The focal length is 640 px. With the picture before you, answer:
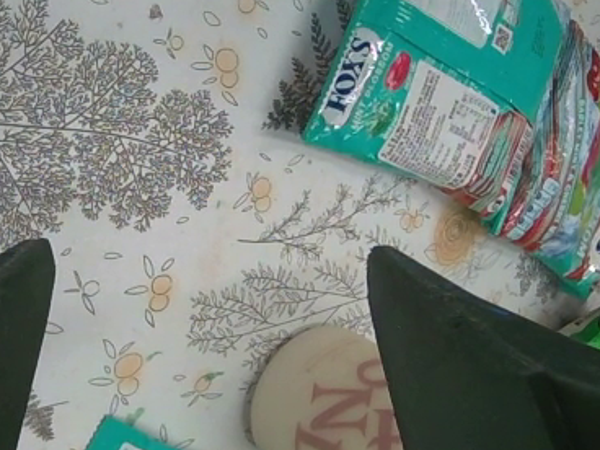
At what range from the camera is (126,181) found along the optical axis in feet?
0.78

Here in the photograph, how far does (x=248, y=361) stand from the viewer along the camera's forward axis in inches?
12.17

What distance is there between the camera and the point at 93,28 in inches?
8.36

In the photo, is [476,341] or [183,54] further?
[183,54]

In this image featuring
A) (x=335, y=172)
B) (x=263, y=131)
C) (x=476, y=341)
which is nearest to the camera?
(x=476, y=341)

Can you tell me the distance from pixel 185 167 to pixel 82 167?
0.04m

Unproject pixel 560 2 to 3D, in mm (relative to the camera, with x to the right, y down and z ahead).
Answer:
(140, -121, 359)

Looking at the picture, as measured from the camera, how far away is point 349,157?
31.5 cm

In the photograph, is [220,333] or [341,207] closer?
[220,333]

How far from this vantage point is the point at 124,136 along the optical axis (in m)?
0.23

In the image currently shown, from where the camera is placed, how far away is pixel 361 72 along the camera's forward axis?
28.2 centimetres

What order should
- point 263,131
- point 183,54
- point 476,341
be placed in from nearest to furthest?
point 476,341
point 183,54
point 263,131

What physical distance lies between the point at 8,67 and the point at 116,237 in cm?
7.7

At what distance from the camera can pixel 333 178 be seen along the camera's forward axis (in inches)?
12.25

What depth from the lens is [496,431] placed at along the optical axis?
8.9cm

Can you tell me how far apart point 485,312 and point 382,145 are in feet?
0.65

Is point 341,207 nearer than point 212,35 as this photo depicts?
No

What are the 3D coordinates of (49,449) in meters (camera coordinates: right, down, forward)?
(-0.100, 0.090, 0.251)

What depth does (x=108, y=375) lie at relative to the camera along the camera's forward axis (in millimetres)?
259

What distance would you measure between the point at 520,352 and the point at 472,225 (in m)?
0.32

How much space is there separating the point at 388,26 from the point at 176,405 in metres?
0.19

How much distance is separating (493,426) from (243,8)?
0.20 metres

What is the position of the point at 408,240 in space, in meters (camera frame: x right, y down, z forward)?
(0.058, 0.008, 0.363)
